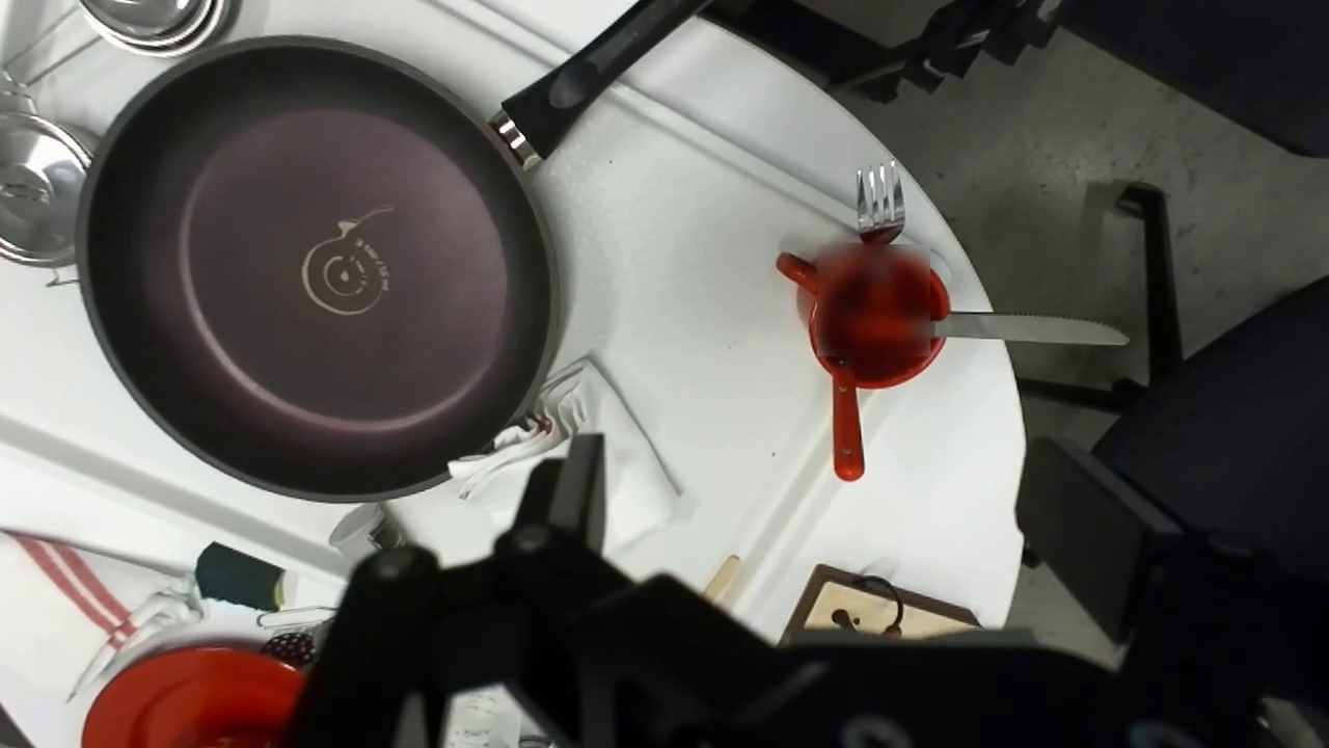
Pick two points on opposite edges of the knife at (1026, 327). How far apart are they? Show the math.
Actual size ≈ 10.8 cm
Endpoints: (931, 323), (1123, 333)
Apparent size = sqrt((1123 - 931)^2 + (333 - 323)^2) = 192 px
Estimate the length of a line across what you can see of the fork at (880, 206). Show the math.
Actual size ≈ 4.7 cm
Endpoints: (879, 166), (882, 243)
Apparent size = sqrt((882 - 879)^2 + (243 - 166)^2) = 77 px
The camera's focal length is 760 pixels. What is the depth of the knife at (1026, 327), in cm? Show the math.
Depth = focal length * actual size / apparent size = 760 * 10.8 / 192 = 42.8 cm
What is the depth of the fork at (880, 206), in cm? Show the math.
Depth = focal length * actual size / apparent size = 760 * 4.7 / 77 = 46.4 cm
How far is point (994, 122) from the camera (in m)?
1.245
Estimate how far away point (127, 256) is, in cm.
51.3
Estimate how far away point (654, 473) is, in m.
0.581
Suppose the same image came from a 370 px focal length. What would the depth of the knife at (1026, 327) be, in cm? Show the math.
Depth = focal length * actual size / apparent size = 370 * 10.8 / 192 = 20.8 cm
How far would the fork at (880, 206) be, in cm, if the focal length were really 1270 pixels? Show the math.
Depth = focal length * actual size / apparent size = 1270 * 4.7 / 77 = 77.5 cm
